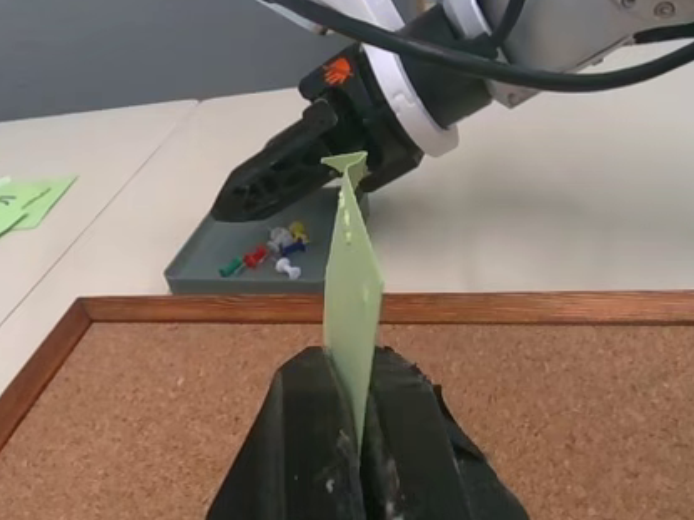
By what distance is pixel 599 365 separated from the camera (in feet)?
0.757

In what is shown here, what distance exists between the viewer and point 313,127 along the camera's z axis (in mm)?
295

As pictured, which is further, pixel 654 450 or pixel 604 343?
pixel 604 343

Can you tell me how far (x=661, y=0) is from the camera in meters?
0.240

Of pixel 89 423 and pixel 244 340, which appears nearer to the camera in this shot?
pixel 89 423

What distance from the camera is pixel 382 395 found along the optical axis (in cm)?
7.5

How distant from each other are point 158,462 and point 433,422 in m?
0.178

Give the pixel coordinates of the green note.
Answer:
[350, 288]

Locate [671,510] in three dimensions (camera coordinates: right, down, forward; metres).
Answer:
(0.087, 0.068, 0.180)

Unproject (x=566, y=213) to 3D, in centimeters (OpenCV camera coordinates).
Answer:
(10.5, -2.2, 33.2)

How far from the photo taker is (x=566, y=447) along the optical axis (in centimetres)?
20.3

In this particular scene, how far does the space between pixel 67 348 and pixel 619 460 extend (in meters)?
0.226

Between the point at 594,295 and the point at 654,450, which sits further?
the point at 594,295

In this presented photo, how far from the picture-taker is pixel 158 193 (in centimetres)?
45.4

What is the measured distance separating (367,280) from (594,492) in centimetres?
14.3

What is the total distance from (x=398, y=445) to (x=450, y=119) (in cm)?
24.0

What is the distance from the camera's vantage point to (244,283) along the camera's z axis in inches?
12.22

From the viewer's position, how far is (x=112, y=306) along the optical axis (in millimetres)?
307
